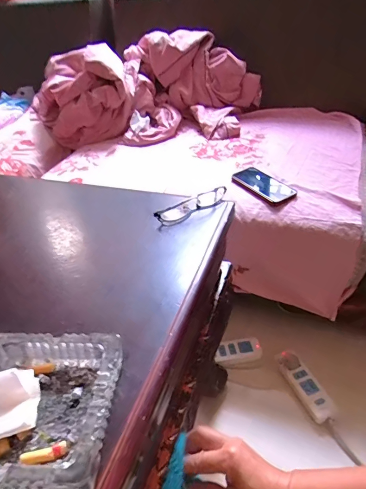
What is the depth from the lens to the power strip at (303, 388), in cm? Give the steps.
Opposite edges: (283, 351), (330, 419)
True size parallel to the image plane ≈ 18.8 cm
Size in pixels = sqrt((330 - 283)^2 + (419 - 351)^2) = 83 px
Focal length ≈ 350 px
Distance = focal length * true size / size in pixels = 350 * 18.8 / 83 = 79.3 cm
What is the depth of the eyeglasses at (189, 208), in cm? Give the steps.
Opposite edges: (157, 220), (226, 191)
True size parallel to the image plane ≈ 11.3 cm
Size in pixels = sqrt((226 - 157)^2 + (220 - 191)^2) = 75 px
Distance = focal length * true size / size in pixels = 350 * 11.3 / 75 = 52.7 cm
